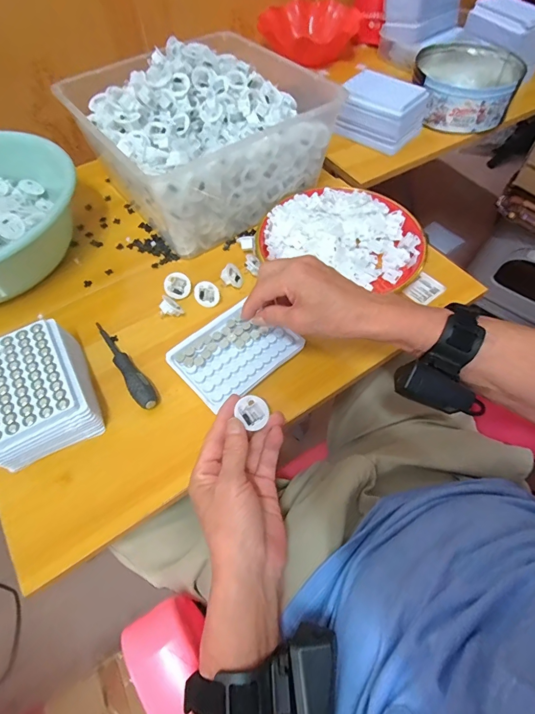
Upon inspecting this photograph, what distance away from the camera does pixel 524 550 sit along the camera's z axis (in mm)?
279

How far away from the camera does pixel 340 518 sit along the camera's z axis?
1.181 ft

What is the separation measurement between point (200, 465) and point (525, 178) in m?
0.808

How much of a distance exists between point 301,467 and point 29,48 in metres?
0.844

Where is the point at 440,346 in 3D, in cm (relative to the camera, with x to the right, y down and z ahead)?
(16.0, -1.0, 36.1)

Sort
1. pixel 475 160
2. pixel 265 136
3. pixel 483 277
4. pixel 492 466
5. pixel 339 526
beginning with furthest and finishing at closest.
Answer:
1. pixel 475 160
2. pixel 483 277
3. pixel 265 136
4. pixel 492 466
5. pixel 339 526

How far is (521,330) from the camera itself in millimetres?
354

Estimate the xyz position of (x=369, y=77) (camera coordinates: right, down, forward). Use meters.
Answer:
(0.169, -0.462, 0.647)

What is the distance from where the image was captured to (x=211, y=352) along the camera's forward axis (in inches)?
17.31

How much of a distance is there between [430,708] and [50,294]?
1.786 feet

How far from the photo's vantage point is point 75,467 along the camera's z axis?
15.42 inches

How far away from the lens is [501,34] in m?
0.674

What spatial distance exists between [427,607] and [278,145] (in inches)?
19.39

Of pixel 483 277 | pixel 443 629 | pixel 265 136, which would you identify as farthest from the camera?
pixel 483 277

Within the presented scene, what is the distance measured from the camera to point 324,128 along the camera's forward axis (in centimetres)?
52.4

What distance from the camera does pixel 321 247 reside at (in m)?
0.517

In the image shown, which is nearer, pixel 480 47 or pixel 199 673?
pixel 199 673

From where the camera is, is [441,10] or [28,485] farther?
[441,10]

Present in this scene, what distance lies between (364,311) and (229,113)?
1.206 feet

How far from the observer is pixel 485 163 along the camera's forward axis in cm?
132.8

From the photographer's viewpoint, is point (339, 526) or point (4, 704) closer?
point (339, 526)

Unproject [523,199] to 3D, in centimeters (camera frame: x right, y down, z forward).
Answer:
(50.9, -31.2, 77.5)

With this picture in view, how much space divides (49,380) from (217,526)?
215 mm
